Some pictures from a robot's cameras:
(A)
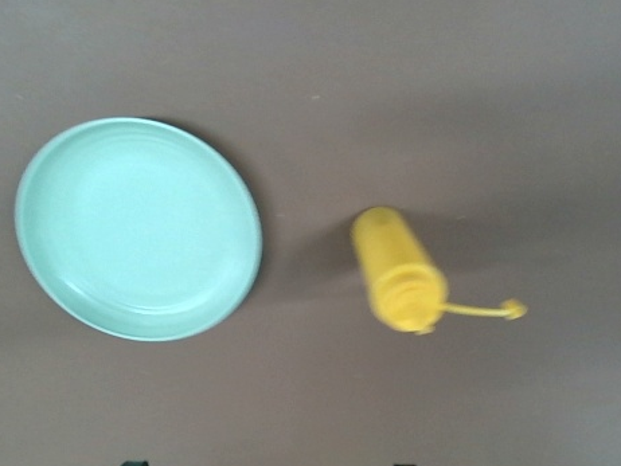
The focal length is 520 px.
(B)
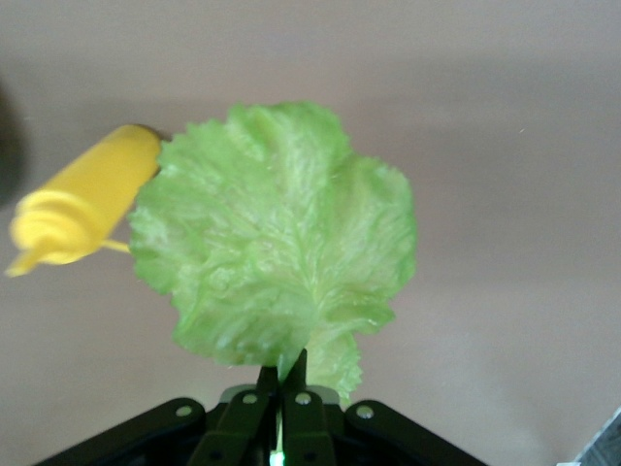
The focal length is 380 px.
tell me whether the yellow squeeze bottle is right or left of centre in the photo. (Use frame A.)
right
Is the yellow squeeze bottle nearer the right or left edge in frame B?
left
